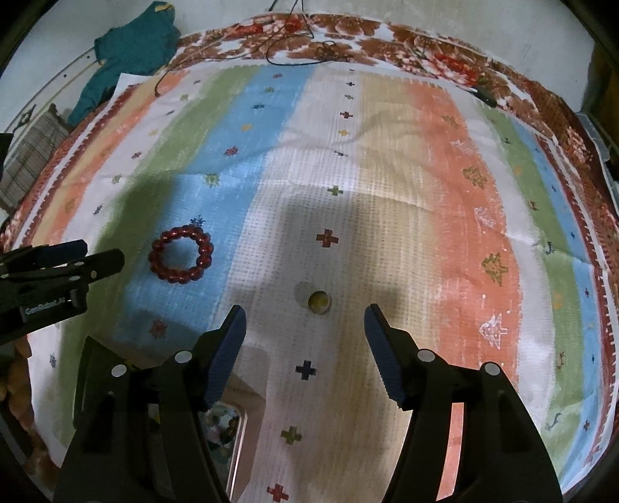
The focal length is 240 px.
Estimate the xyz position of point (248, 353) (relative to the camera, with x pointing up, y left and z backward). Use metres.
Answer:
(-0.083, 0.050, -0.179)

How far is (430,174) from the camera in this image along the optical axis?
0.256 metres

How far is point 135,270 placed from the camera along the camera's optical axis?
0.684 ft

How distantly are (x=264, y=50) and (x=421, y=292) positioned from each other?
688mm

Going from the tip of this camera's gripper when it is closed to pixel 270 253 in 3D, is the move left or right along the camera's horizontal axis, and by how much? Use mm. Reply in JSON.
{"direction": "left", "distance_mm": 36}

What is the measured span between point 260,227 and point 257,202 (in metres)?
0.032

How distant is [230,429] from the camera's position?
0.145 meters

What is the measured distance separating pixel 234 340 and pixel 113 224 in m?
0.272

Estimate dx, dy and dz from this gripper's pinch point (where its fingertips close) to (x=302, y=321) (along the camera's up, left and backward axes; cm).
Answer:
(-1.9, 0.6, -6.0)

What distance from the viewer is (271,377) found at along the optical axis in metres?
0.170

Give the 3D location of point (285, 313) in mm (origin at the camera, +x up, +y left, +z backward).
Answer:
(-50, 20, -192)

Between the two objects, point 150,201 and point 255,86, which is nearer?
point 150,201

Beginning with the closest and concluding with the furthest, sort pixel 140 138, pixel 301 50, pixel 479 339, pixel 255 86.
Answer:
pixel 479 339 < pixel 140 138 < pixel 255 86 < pixel 301 50

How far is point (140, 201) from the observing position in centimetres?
24.9

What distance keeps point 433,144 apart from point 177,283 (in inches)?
14.48

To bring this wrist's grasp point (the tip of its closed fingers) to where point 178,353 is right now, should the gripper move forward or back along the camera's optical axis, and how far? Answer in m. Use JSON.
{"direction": "back", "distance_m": 0.054}

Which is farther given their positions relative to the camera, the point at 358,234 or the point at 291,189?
the point at 291,189

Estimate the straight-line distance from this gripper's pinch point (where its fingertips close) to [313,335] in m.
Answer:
0.062

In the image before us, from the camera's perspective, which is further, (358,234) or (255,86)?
(255,86)

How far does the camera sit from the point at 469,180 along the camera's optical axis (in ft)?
0.844

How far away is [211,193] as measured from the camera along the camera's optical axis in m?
0.250

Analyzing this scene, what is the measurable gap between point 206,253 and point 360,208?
0.521 ft

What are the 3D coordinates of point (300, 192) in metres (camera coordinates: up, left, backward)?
(0.063, 0.009, -0.243)

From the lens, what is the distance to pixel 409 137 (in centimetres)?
28.8

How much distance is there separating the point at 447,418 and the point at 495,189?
0.337 m

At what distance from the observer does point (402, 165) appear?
26.1 centimetres

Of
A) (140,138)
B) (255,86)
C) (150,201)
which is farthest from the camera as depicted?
(255,86)
